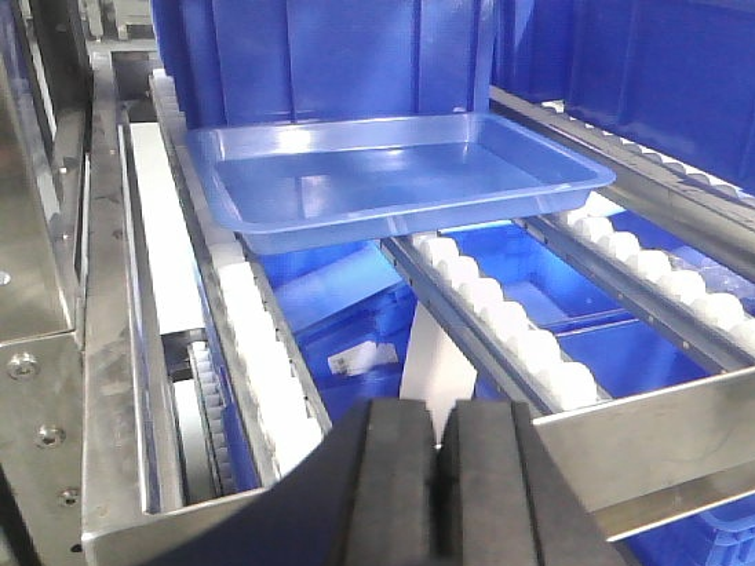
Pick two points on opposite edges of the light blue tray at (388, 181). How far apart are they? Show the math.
True size ≈ 33.4 cm
Edges: (207, 193), (606, 168)
Size in the image = √((606 − 207)² + (193 − 168)²) = 400 px
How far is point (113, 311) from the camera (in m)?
0.367
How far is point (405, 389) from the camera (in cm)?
87.6
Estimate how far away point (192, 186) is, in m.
0.563
